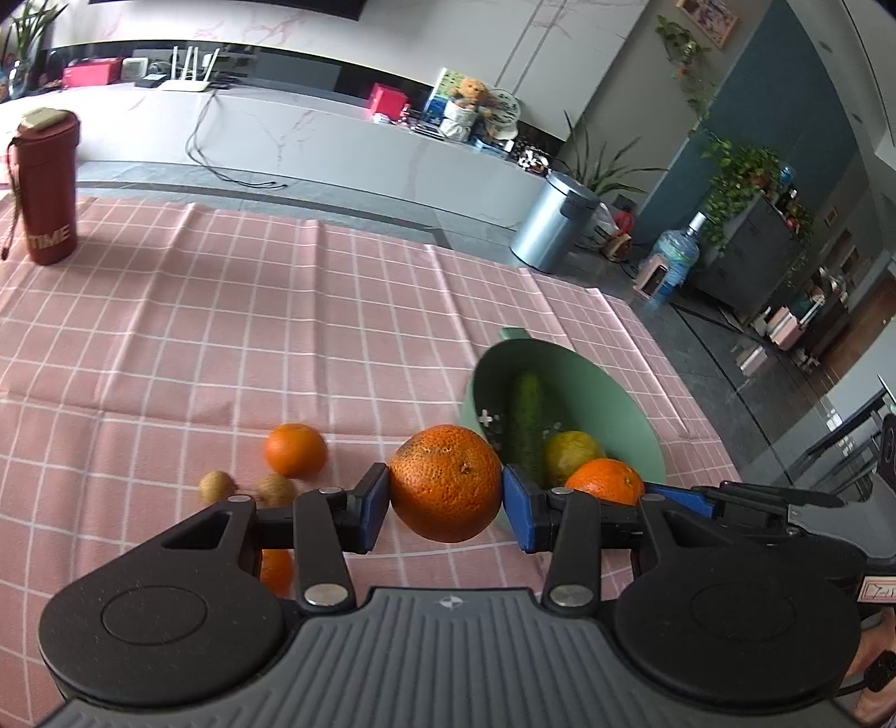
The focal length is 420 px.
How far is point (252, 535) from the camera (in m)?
0.08
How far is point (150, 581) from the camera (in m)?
0.05
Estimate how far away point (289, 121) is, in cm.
126.7
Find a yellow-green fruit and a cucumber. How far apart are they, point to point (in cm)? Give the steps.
Yellow-green fruit: pixel (567, 451), depth ≈ 33.3 cm
Cucumber: pixel (524, 453), depth ≈ 32.8 cm
Difference across the image ≈ 3.8 cm
Depth difference = 33.3 − 32.8 = 0.5 cm
Distance = √(difference across the image² + depth difference²) = √(3.8² + 0.5²) = 3.8 cm
